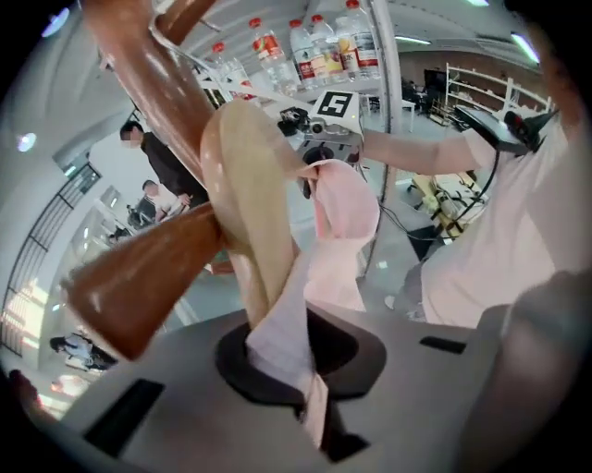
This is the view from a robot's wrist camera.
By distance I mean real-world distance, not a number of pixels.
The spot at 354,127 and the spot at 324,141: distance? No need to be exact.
0.06m

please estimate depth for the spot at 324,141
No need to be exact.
0.21m

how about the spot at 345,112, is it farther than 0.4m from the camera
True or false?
false

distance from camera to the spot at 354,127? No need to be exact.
0.18m

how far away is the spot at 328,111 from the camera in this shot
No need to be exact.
0.18m

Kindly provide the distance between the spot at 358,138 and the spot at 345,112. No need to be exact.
0.05m

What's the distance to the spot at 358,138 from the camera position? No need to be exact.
0.19m

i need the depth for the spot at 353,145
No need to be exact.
0.20m

